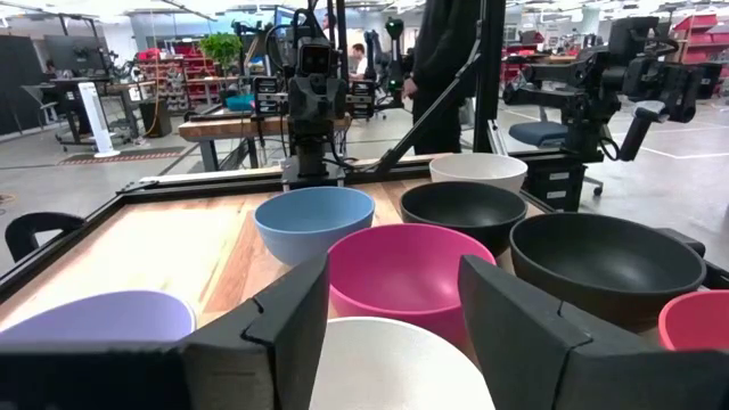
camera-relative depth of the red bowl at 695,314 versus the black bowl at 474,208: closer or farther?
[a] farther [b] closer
b
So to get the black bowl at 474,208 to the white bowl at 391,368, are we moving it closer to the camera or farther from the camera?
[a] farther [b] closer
b
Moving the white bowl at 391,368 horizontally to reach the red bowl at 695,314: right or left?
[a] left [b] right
b
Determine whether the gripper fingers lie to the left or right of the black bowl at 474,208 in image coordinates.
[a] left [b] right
a
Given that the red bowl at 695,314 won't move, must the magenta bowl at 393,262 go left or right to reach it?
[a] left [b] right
b
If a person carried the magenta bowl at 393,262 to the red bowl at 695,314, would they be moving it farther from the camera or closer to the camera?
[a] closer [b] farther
a
